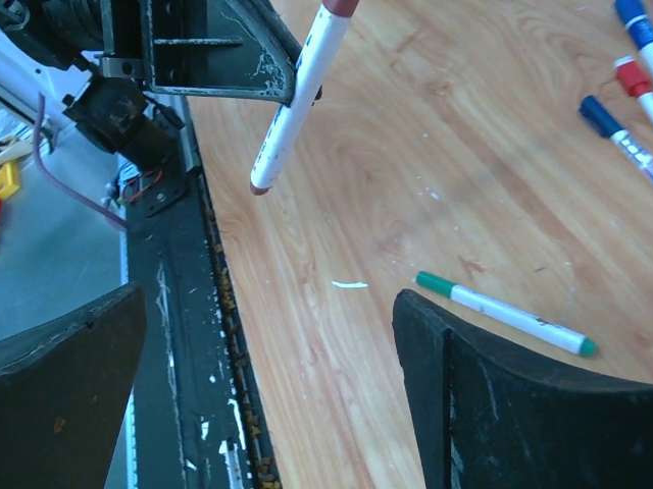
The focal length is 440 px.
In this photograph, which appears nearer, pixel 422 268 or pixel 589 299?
pixel 589 299

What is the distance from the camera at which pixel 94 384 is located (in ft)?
0.338

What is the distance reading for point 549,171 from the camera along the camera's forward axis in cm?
35.4

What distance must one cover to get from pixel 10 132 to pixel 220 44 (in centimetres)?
95.3

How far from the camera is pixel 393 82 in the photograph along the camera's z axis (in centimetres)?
47.4

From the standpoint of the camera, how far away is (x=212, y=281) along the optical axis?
456mm

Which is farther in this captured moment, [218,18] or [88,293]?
[88,293]

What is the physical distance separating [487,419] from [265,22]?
172 millimetres

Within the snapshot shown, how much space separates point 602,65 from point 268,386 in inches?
15.11

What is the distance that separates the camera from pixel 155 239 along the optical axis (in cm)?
52.6

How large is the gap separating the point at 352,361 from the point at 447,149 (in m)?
0.206

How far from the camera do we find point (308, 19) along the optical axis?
60.2 centimetres

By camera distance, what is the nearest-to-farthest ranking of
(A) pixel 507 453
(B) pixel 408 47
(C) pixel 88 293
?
(A) pixel 507 453, (B) pixel 408 47, (C) pixel 88 293

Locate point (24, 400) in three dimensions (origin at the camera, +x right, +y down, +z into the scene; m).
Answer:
(-0.055, 0.029, 0.075)

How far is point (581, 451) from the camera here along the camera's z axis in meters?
0.060

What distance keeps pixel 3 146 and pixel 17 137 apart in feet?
0.123

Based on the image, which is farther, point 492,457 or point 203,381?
point 203,381

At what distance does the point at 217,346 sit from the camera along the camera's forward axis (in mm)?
415

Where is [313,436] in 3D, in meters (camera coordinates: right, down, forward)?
(-0.010, 0.147, 0.336)

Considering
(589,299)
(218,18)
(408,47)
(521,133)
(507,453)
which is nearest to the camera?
(507,453)

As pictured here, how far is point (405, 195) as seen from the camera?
402 millimetres

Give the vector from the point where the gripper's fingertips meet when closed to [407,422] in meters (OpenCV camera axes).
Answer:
(0.076, 0.108, 0.165)

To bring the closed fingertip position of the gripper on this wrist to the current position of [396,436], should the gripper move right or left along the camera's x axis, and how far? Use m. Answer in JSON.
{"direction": "right", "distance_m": 0.068}

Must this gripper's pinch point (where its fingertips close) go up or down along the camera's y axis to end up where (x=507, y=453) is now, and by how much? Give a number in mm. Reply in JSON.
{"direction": "down", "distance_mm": 18}

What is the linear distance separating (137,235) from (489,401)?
1.771ft

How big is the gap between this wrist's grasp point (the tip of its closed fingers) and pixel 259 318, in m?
0.269

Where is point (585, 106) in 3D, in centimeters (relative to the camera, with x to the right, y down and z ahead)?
(20.0, -10.7, 35.6)
